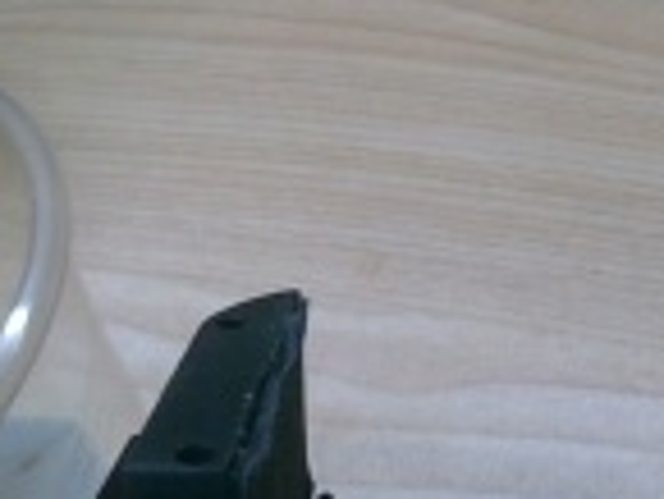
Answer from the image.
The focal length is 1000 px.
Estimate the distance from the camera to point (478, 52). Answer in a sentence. It's 24.2cm away.
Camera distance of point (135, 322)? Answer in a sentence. It's about 20.9cm away.
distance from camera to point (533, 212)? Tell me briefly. Looks like 20.6cm.
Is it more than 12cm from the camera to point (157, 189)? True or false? True.
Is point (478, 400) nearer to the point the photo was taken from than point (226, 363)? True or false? False.
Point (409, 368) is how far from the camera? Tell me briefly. Depth: 18.8cm.
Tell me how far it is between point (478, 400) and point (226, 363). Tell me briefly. 10.0cm
